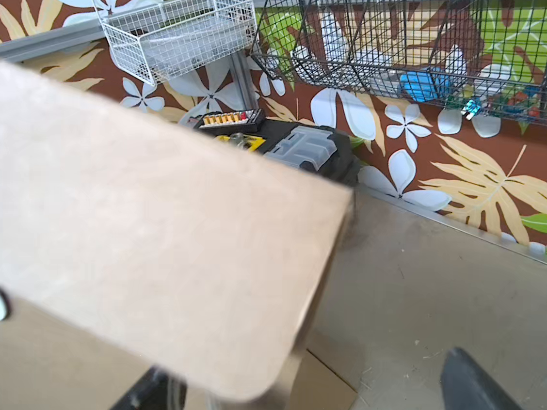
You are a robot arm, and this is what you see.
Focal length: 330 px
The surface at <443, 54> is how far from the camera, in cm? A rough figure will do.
Roughly 48 centimeters.
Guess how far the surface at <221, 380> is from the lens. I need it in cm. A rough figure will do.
Roughly 7 centimeters.
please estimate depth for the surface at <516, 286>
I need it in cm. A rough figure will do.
Roughly 47 centimeters.
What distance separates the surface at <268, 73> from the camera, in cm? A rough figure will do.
Roughly 82 centimeters.
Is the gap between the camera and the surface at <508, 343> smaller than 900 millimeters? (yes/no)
Yes.
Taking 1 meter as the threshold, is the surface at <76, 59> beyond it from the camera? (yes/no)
No.
